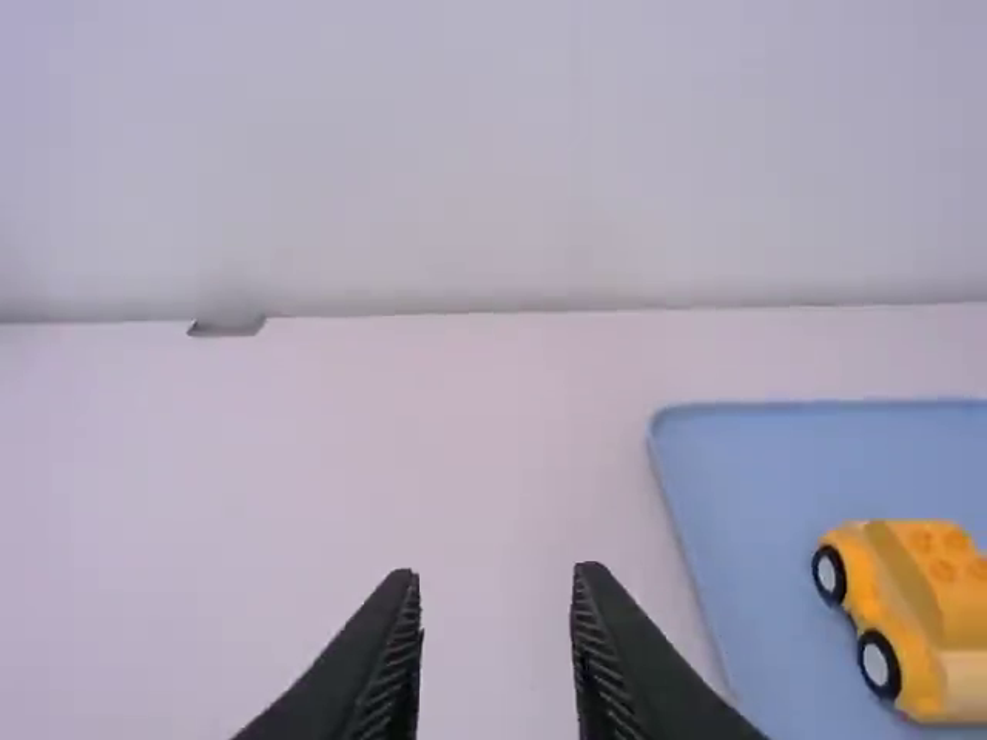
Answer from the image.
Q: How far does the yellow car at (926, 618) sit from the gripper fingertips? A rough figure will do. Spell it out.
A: twenty-six centimetres
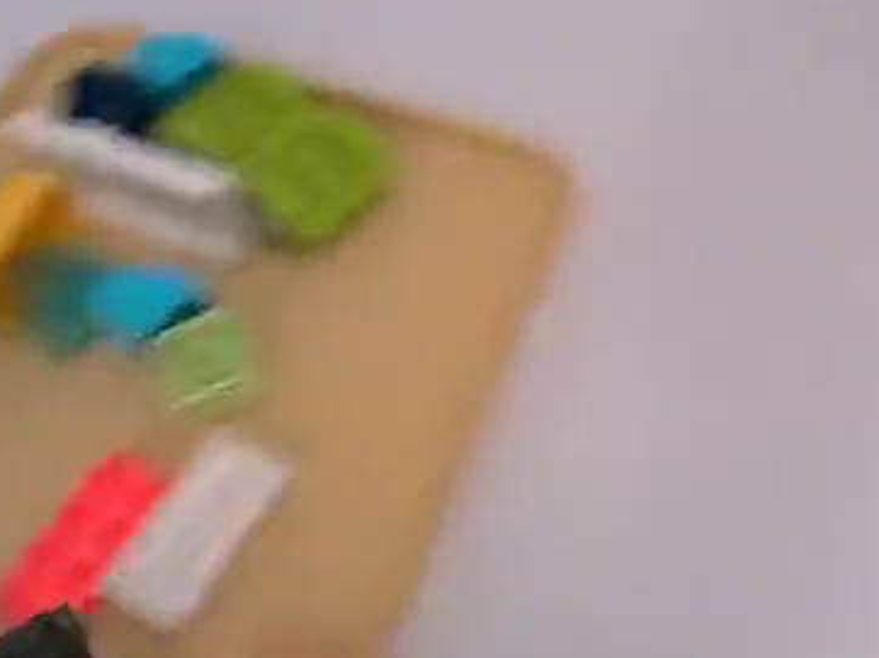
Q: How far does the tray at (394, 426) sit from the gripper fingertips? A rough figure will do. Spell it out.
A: twenty-seven centimetres
